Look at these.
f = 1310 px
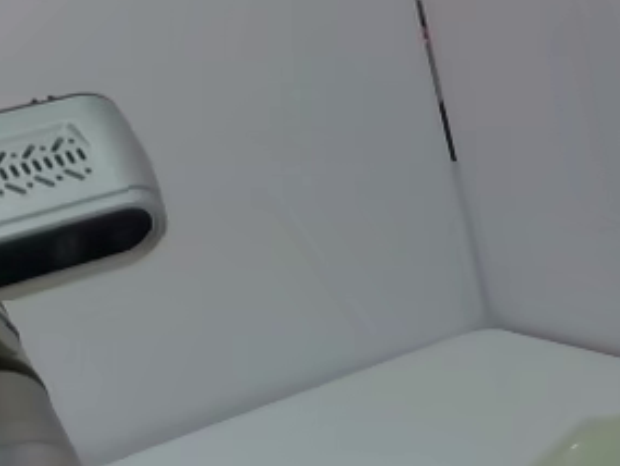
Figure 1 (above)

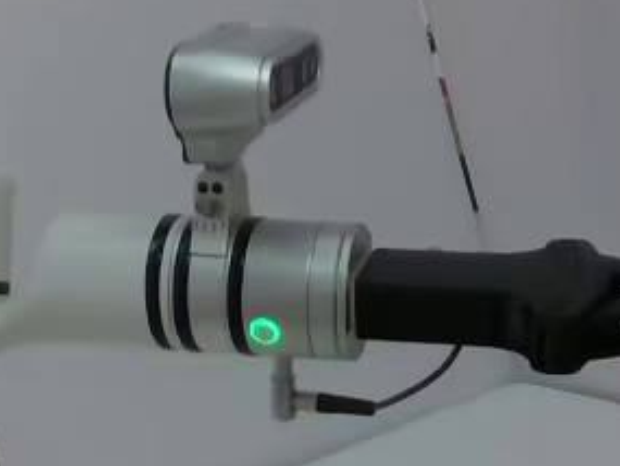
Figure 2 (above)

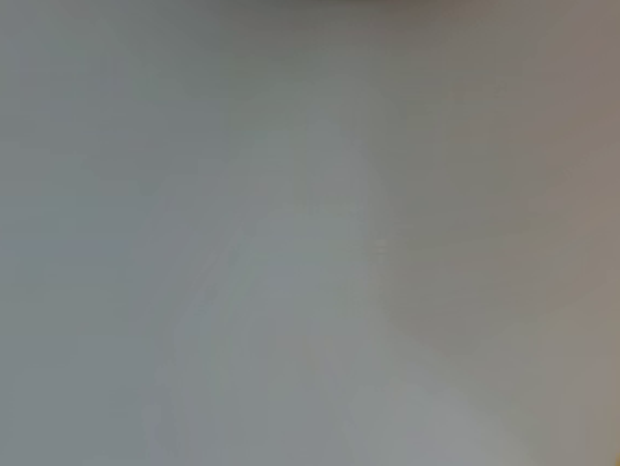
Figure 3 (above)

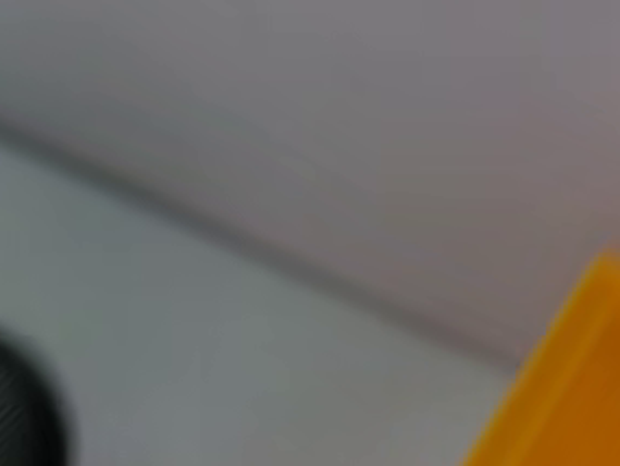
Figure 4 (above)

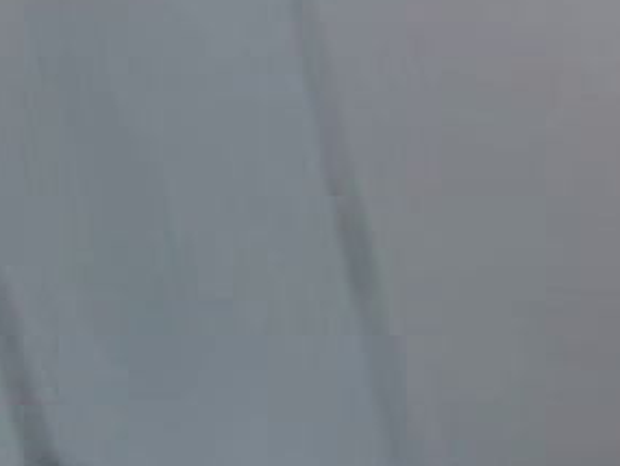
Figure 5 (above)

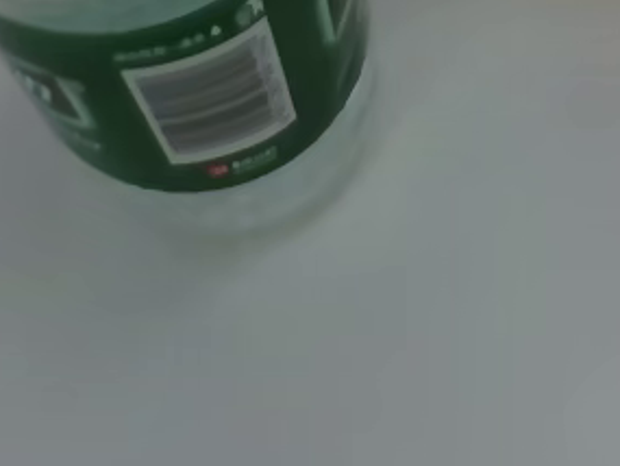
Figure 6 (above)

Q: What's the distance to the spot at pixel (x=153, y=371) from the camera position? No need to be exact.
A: 24 cm.
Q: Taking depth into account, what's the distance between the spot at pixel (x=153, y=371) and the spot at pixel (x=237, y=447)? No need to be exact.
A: 2 cm.
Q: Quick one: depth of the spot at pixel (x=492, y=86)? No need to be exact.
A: 25 cm.
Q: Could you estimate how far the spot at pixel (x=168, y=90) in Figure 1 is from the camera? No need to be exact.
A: 92 cm.
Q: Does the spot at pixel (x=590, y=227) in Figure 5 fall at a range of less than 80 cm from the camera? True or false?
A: True.
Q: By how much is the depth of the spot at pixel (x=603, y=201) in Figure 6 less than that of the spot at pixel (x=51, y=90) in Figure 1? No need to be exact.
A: 65 cm.
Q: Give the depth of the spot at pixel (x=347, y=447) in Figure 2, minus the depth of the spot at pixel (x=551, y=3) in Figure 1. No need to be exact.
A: 15 cm.
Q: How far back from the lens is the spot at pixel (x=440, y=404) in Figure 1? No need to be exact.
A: 88 cm.
